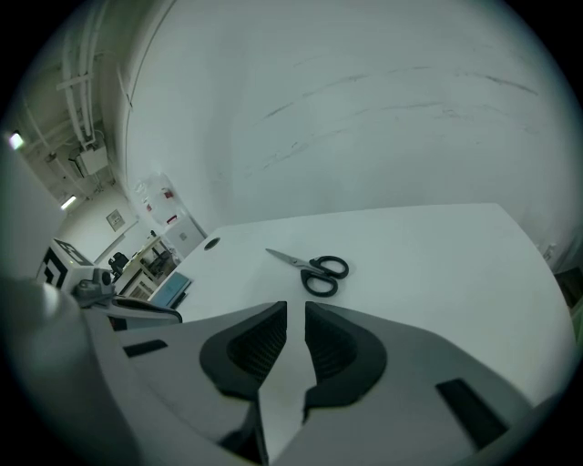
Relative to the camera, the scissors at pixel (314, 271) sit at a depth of 0.19 m.
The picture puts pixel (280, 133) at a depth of 0.42 m.
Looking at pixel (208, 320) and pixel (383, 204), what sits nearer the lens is pixel (208, 320).
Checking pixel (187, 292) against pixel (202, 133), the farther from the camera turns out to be pixel (202, 133).
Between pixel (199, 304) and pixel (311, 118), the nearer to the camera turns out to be pixel (199, 304).
